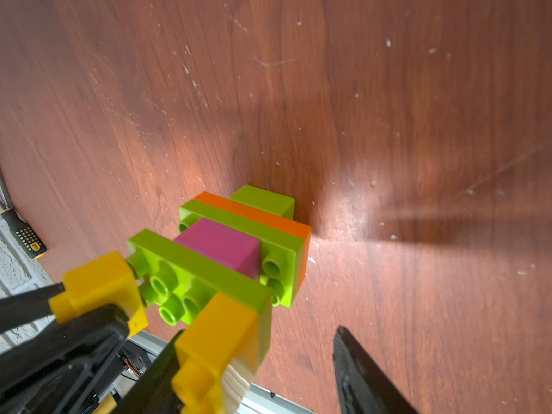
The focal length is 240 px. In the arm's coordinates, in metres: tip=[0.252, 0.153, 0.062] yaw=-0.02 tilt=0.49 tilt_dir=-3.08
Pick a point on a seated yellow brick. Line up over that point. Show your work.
Seated yellow brick: at (100, 284)
Spot straight below the gripper: (310, 258)
Offset right in the picture: about -0.053 m
Offset up in the picture: about 0.027 m (measured parallel to the ground, though from here the point appears below the landing spot)
Picture right, in the arm's axes = (cos(yaw), sin(yaw)) = (cos(-0.02), sin(-0.02)) = (1.000, -0.020)
Picture up, in the arm's axes = (-sin(yaw), cos(yaw)) = (0.020, 1.000)
Move = offset right * picture right + offset up * picture up = -0.053 * (1.000, -0.020) + 0.027 * (0.020, 1.000) = (-0.052, 0.028) m
Target = tip + move = (0.252, 0.153) + (-0.052, 0.028) = (0.200, 0.181) m
Length of the move = sqrt((-0.052)^2 + 0.028^2) = 0.059 m
Lined up before the move (within 0.02 m)? 0.059 >= 0.02, so no
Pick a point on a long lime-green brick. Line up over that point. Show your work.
Long lime-green brick: at (197, 271)
Spot straight below the gripper: (310, 258)
Offset right in the picture: about -0.023 m
Offset up in the picture: about 0.033 m (measured parallel to the ground, though from here the point appears below the landing spot)
Picture right, in the arm's axes = (cos(yaw), sin(yaw)) = (cos(-0.02), sin(-0.02)) = (1.000, -0.020)
Picture up, in the arm's axes = (-sin(yaw), cos(yaw)) = (0.020, 1.000)
Move = offset right * picture right + offset up * picture up = -0.023 * (1.000, -0.020) + 0.033 * (0.020, 1.000) = (-0.022, 0.033) m
Target = tip + move = (0.252, 0.153) + (-0.022, 0.033) = (0.230, 0.186) m
Length of the move = sqrt((-0.022)^2 + 0.033^2) = 0.040 m
Lined up before the move (within 0.02 m)? 0.040 >= 0.02, so no
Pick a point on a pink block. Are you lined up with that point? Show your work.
Pink block: at (230, 247)
Spot straight below the gripper: (310, 258)
Offset right in the picture: about -0.021 m
Offset up in the picture: about 0.031 m
Picture right, in the arm's axes = (cos(yaw), sin(yaw)) = (cos(-0.02), sin(-0.02)) = (1.000, -0.020)
Picture up, in the arm's axes = (-sin(yaw), cos(yaw)) = (0.020, 1.000)
Move = offset right * picture right + offset up * picture up = -0.021 * (1.000, -0.020) + 0.031 * (0.020, 1.000) = (-0.020, 0.031) m
Target = tip + move = (0.252, 0.153) + (-0.020, 0.031) = (0.232, 0.184) m
Length of the move = sqrt((-0.020)^2 + 0.031^2) = 0.037 m
Lined up (within 0.02 m)? 0.037 >= 0.02, so no
